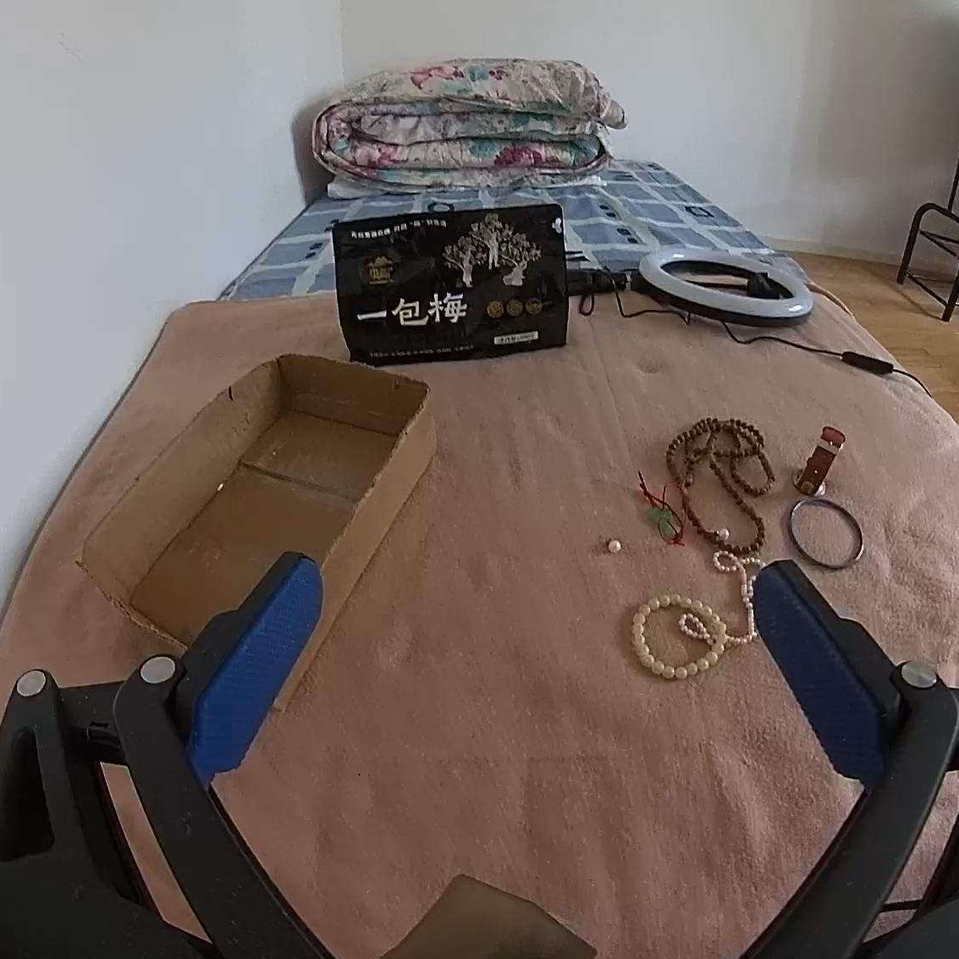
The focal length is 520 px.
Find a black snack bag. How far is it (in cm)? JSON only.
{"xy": [451, 284], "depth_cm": 51.4}
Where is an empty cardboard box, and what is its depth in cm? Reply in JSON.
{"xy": [190, 488], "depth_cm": 34.3}
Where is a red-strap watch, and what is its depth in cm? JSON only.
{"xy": [820, 461], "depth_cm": 36.0}
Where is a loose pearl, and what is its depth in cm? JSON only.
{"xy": [612, 546], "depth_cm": 34.8}
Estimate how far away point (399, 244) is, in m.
0.49
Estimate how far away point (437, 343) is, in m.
0.53
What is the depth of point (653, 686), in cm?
26.8
